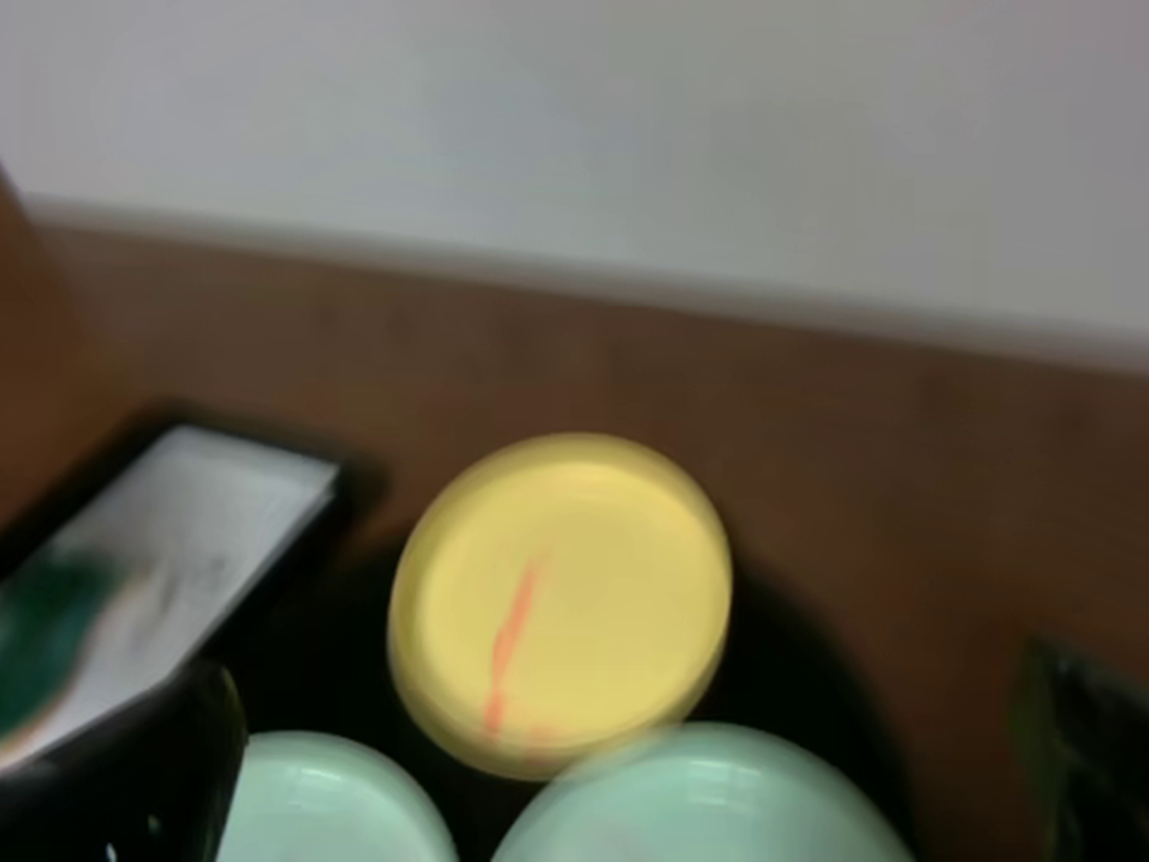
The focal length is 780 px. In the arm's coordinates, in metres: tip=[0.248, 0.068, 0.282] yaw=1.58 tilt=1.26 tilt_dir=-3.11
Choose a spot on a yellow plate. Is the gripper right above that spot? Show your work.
Yellow plate: at (563, 578)
Spot straight below the gripper: below the picture
Offset right in the picture ≈ -0.046 m
Offset up in the picture ≈ 0.222 m
Picture right, in the arm's axes = (cos(yaw), sin(yaw)) = (cos(1.58), sin(1.58)) = (-0.009, 1.000)
Picture up, in the arm's axes = (-sin(yaw), cos(yaw)) = (-1.000, -0.009)
Move = offset right × picture right + offset up × picture up = -0.046 × (-0.009, 1.000) + 0.222 × (-1.000, -0.009) = (-0.222, -0.048) m
New position = tip + move = (0.248, 0.068) + (-0.222, -0.048) = (0.026, 0.020) m
Distance to move = √((-0.222)² + (-0.048)²) = 0.227 m
Lined up (within 0.02 m)? 0.227 ≥ 0.02, so no
